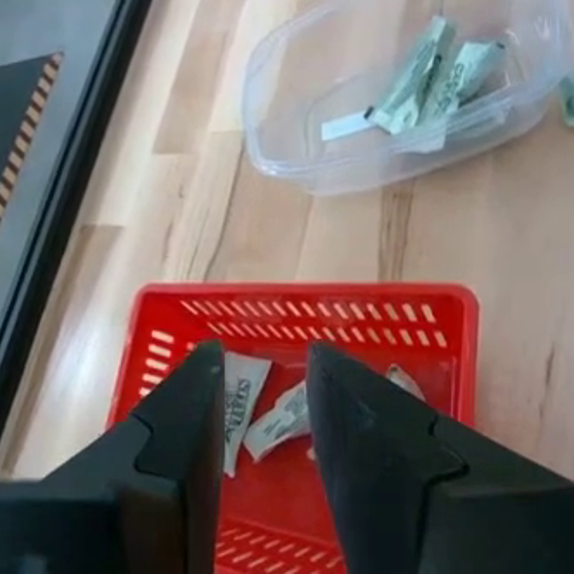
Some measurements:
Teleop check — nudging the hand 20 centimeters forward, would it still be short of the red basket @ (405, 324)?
No
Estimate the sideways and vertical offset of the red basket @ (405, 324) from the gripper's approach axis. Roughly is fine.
Right: 7 centimeters / down: 4 centimeters
